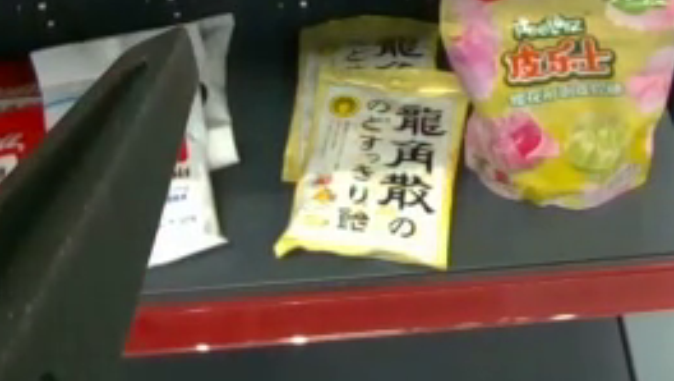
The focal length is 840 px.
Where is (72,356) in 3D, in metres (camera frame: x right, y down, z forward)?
(-0.027, 0.017, 0.095)

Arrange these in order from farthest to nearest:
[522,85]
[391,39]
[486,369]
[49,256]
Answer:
[486,369], [391,39], [522,85], [49,256]

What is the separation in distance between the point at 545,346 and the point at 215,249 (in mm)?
504

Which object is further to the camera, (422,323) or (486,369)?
(486,369)

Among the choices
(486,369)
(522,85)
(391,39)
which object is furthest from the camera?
(486,369)

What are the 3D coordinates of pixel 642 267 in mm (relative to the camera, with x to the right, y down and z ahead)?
(233, 59, 628)

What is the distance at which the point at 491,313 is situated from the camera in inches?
25.63

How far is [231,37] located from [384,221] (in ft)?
0.931

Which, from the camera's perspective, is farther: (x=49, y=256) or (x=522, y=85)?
(x=522, y=85)

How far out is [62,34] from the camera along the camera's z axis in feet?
2.777

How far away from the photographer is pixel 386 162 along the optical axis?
0.680m

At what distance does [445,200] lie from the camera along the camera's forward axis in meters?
0.660

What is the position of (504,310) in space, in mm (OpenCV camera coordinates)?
(131, 92, 650)

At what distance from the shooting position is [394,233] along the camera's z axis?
0.648m

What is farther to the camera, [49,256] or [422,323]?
[422,323]

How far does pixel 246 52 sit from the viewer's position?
821mm

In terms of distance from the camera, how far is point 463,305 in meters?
0.651

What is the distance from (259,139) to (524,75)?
25.5cm

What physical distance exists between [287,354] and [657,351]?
495mm

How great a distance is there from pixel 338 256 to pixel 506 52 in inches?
7.95

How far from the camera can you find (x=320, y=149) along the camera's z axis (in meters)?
0.693

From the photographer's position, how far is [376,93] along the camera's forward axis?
2.361 feet

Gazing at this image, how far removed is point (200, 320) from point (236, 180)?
118mm
